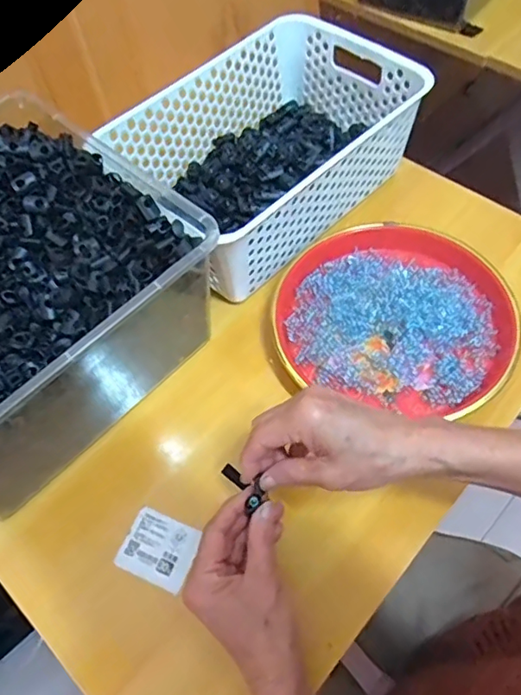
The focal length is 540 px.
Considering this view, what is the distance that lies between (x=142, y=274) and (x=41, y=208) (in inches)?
4.53

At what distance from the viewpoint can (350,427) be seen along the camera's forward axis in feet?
1.12

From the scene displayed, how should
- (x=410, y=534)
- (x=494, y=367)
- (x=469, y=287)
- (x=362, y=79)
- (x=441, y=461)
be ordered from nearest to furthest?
1. (x=441, y=461)
2. (x=410, y=534)
3. (x=494, y=367)
4. (x=469, y=287)
5. (x=362, y=79)

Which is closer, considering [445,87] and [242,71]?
[242,71]

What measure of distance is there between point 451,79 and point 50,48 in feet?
3.06

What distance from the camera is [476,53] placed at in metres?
0.74

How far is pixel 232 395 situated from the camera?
19.58 inches

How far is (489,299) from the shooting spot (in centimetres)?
51.9

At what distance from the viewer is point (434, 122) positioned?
1.30 meters

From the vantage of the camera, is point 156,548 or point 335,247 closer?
point 156,548

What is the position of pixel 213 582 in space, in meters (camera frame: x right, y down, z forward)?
(-0.031, 0.155, 0.355)

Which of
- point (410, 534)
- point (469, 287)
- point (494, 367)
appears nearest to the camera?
point (410, 534)

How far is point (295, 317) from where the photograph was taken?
20.56 inches

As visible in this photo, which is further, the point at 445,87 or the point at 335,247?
the point at 445,87

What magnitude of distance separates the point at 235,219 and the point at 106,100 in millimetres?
279

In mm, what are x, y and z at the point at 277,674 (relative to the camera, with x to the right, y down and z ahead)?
(11, 203, 333)

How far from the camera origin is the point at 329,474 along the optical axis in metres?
0.34

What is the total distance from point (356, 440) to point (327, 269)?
25.3 cm

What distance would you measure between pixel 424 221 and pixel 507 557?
36.5cm

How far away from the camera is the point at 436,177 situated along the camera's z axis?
616 mm

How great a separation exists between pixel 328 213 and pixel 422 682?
0.43m

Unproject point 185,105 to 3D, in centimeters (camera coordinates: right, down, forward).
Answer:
(-8.0, -25.9, 57.5)

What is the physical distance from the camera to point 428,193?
61.5 cm
